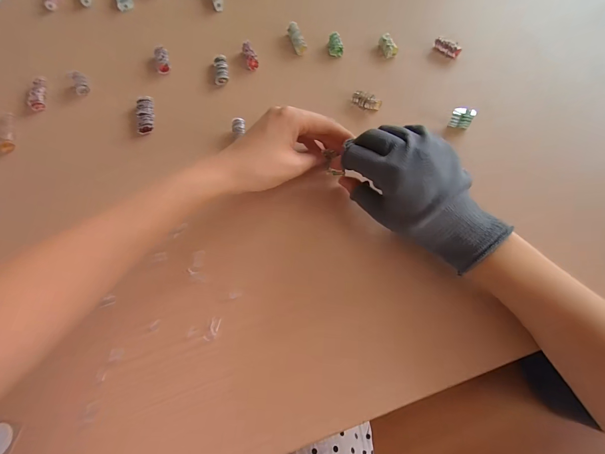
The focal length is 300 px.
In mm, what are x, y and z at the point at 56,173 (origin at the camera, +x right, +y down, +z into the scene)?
(-279, -61, 344)

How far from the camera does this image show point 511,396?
840mm

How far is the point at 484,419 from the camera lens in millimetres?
909

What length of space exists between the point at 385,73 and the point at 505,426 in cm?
99.8

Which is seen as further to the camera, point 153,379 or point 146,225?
point 153,379

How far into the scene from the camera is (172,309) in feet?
0.882

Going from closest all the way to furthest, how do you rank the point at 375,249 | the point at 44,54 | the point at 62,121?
the point at 375,249
the point at 62,121
the point at 44,54

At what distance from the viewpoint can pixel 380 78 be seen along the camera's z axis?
38.8 centimetres

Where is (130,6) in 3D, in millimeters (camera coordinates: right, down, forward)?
(-256, -328, 452)

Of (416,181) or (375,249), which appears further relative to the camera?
(375,249)

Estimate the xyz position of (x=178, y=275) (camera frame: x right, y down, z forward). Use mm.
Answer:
(-114, 45, 280)

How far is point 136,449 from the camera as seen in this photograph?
0.232 m

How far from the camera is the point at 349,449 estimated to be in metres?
0.393

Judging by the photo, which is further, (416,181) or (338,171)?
(338,171)

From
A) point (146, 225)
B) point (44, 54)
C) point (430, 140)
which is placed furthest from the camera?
point (44, 54)

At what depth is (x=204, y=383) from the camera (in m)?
0.247

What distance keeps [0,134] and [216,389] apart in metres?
0.375

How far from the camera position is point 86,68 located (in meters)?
0.394

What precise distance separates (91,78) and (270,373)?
16.39 inches

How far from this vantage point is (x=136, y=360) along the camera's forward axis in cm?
25.5

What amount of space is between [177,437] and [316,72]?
1.338ft

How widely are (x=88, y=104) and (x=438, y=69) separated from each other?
44.3 cm

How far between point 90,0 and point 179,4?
0.137 metres
